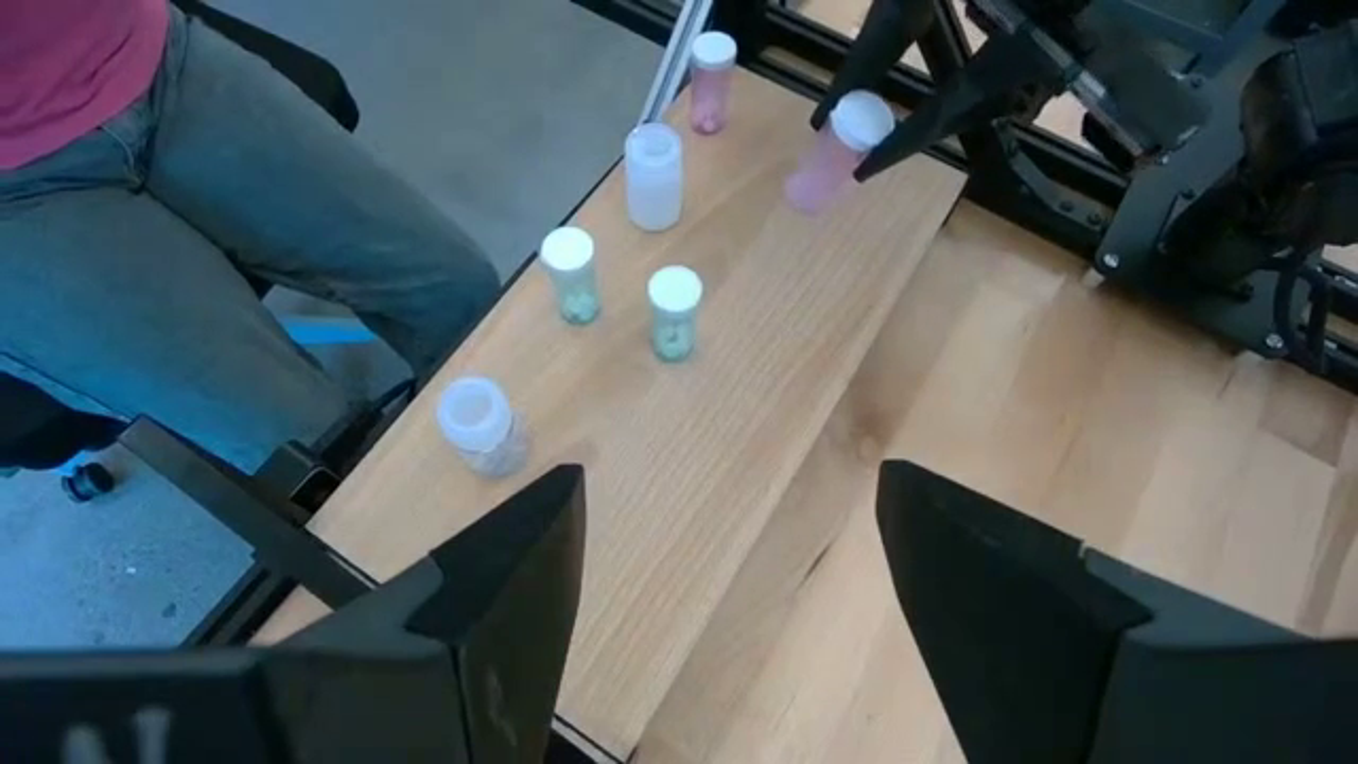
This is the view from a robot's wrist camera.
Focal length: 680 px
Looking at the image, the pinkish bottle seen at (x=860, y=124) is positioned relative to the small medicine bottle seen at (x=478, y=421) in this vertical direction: up.
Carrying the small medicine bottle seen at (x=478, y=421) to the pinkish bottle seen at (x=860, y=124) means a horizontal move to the right in the frame.
